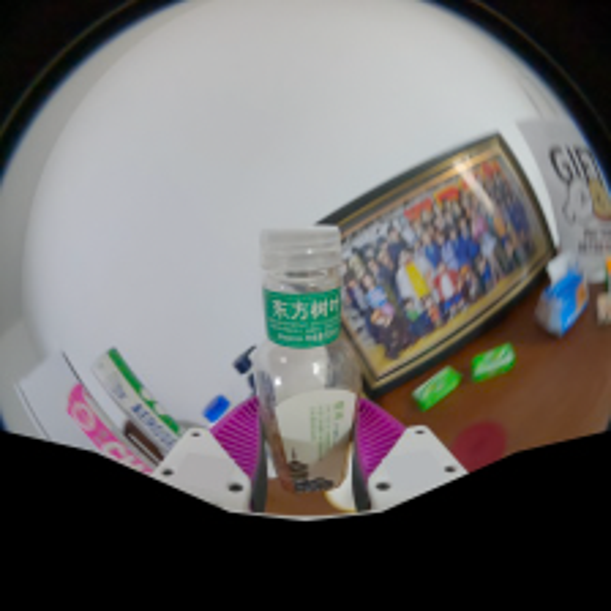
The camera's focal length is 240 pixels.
Which is further into the scene, the point at [440, 312] or the point at [189, 342]? Reply in plain English.
The point at [189, 342] is farther.
Let me know the depth of the point at [435, 170]. Use mm. Reply in plain English.
About 337 mm.
What's the 3D distance the point at [440, 312] to the point at [189, 342], in mm? Reply in plain English.
Roughly 569 mm.
If I drew a straight line from the point at [454, 219] to the point at [380, 126], how long would it be, in mm? Reply in plain English.
Straight line: 237 mm.
Estimate the distance between the camera and the point at [454, 219]. Use mm. Reply in plain English.
I'd say 362 mm.
distance from camera to the point at [252, 118], in mm? Reply in plain English.
Roughly 376 mm.
I'd like the distance from the camera to the point at [380, 126]. Use mm. Reply in plain English.
Looks like 363 mm.
